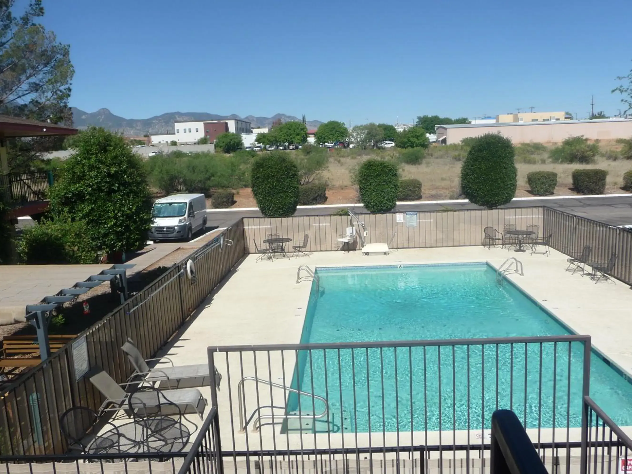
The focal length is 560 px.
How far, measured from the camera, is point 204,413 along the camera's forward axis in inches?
312

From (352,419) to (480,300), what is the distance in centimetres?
740

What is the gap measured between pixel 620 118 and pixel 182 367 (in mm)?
83801

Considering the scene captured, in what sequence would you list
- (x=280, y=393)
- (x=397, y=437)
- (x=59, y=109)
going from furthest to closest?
(x=59, y=109), (x=280, y=393), (x=397, y=437)

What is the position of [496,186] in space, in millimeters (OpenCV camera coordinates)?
(6889, -1909, 21282)

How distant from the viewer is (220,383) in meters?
8.90

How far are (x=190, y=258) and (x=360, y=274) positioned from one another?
6248mm

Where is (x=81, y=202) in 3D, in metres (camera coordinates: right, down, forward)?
(-5.79, -0.85, 13.97)

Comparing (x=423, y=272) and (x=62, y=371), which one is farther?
(x=423, y=272)

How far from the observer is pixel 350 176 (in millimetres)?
40461

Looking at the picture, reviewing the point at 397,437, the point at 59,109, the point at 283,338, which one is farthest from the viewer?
the point at 59,109

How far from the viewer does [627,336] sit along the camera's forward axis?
10077 millimetres

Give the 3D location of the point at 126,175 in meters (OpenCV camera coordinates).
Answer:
(-4.73, -1.54, 14.14)

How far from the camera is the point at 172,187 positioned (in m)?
39.1

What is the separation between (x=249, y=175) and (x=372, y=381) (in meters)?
32.6

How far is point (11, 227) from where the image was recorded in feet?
47.0

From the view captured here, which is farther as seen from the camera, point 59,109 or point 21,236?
point 59,109

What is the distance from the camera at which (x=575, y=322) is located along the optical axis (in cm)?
1101

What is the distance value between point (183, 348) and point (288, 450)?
19.0 ft

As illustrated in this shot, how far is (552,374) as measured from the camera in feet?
31.2

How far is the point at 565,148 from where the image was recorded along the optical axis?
49.1m

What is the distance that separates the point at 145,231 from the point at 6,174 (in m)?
5.11

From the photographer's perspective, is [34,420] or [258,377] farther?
[258,377]
